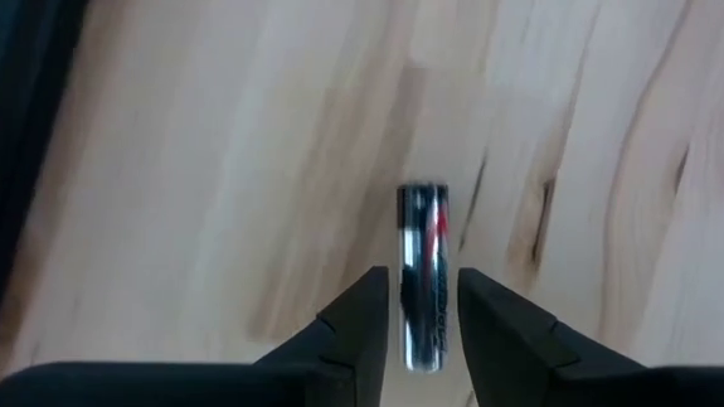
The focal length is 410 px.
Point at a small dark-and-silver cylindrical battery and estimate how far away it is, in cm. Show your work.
Pixel: (423, 195)
Edges: (423, 183), (423, 372)
Size in the image = 372 − 183 = 189 px
Real size ≈ 5.1 cm
Distance from the camera = focal length × real size ÷ size in the image = 410 × 5.1 ÷ 189 = 11.1 cm
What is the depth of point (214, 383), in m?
0.035
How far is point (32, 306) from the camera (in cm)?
11.8
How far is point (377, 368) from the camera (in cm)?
8.1
